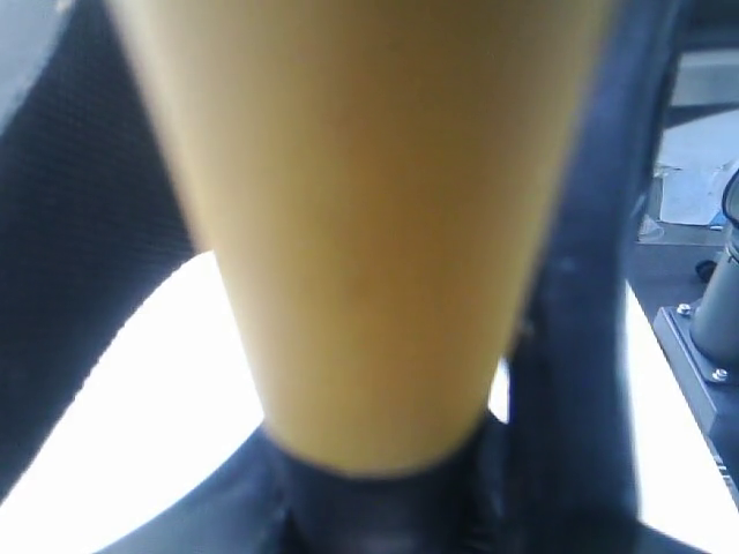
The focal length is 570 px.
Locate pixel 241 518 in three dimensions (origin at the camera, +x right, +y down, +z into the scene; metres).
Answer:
(-0.014, 0.030, 0.064)

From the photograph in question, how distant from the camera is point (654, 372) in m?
0.45

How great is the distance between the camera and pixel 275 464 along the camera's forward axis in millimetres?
71

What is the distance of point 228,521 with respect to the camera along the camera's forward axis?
62mm

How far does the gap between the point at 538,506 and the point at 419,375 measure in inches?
0.80

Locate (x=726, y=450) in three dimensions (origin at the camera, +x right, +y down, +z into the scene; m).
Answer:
(0.245, 0.135, 0.390)

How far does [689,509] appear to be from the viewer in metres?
0.36

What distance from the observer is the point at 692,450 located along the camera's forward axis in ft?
1.30

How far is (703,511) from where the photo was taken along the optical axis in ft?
1.18

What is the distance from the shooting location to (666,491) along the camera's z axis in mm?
372

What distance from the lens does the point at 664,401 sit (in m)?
0.43

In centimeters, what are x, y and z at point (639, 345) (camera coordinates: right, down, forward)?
(22.7, 7.8, 47.7)

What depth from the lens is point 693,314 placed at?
0.45 metres

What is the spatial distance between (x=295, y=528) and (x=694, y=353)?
0.45 m
